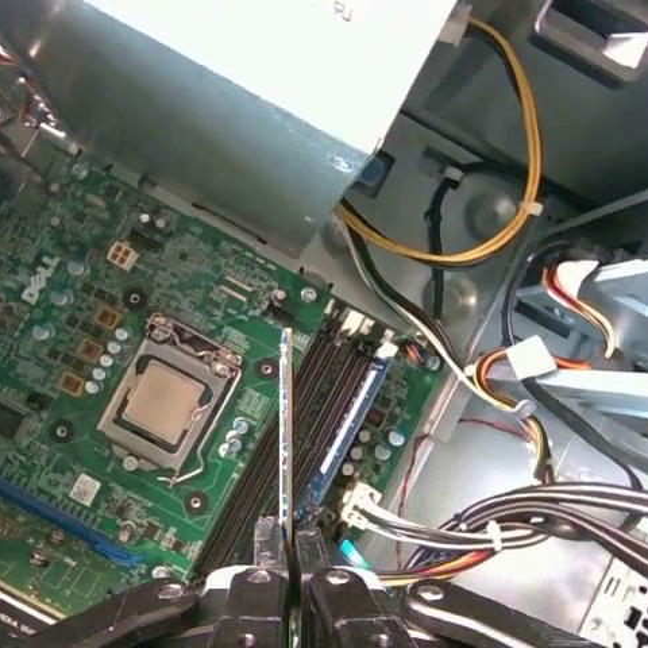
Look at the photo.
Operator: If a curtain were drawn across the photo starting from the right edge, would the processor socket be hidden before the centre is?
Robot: No
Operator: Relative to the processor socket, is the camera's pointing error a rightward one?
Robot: Yes
